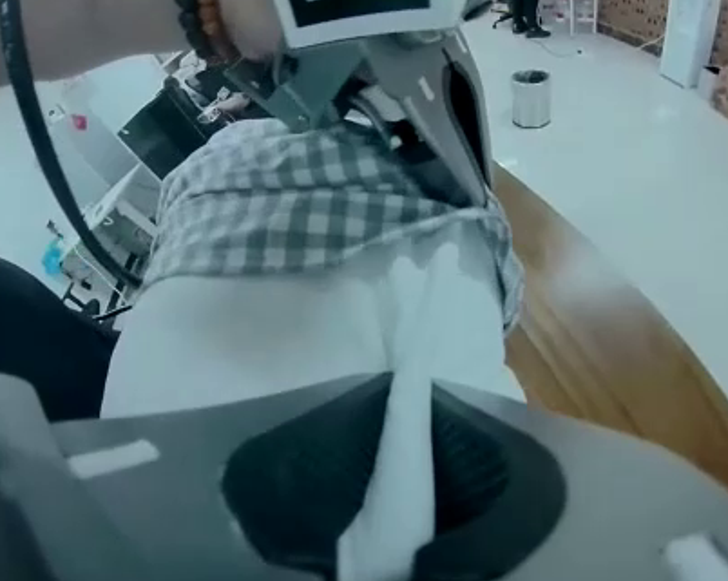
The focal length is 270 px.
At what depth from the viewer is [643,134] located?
93.3 cm

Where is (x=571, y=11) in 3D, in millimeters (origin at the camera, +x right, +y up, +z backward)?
(2096, 2890, -1437)

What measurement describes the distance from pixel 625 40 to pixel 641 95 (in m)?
1.311

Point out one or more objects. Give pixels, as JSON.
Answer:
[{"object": "white pillow", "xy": [319, 342]}]

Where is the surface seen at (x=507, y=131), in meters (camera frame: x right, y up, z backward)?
(0.891, 0.991, -1.385)

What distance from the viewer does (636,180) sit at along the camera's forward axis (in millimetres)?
885

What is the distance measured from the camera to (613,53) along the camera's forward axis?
1287mm

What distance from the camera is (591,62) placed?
1.352 metres

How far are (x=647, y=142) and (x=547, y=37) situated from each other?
216.6 cm

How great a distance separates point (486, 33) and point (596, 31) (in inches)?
54.93

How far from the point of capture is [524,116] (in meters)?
1.281

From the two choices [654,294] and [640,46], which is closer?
[654,294]

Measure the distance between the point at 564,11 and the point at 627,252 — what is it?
3.162 metres

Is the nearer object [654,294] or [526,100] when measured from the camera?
[654,294]

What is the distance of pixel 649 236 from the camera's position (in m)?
0.778

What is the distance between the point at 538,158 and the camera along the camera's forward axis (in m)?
1.198

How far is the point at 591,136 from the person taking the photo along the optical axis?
43.32 inches
